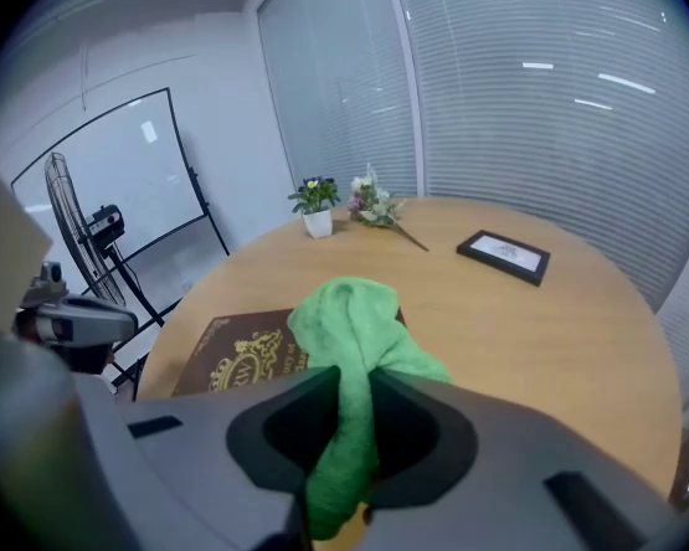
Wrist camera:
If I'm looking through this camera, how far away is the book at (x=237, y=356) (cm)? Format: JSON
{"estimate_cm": 15.6}

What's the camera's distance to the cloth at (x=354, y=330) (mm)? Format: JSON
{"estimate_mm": 112}

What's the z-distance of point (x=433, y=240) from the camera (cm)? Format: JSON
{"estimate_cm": 36.4}

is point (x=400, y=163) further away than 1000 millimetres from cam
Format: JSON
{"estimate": false}

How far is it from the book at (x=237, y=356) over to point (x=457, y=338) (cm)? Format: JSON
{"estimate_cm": 22.4}

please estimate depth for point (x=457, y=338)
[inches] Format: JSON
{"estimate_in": 7.0}

